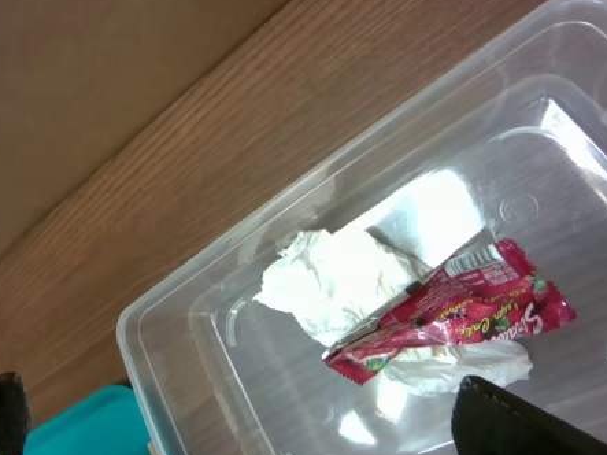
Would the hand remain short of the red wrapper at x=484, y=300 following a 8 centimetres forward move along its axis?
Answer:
Yes.
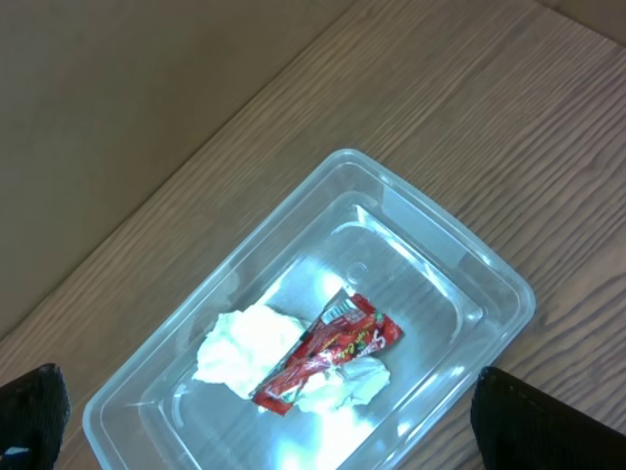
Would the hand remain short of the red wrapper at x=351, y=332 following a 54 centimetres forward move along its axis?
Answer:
No.
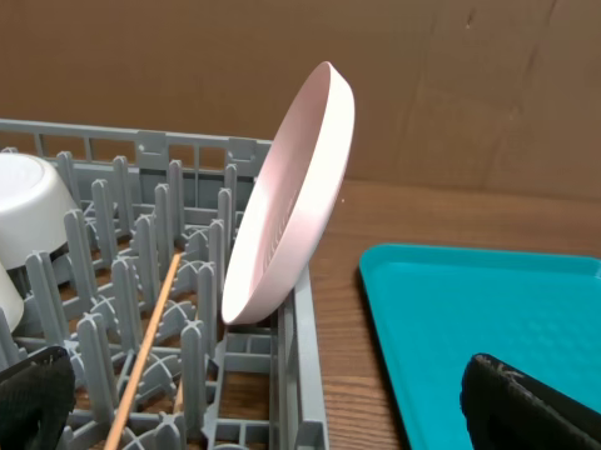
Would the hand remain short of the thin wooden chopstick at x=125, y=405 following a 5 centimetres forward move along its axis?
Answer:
Yes.
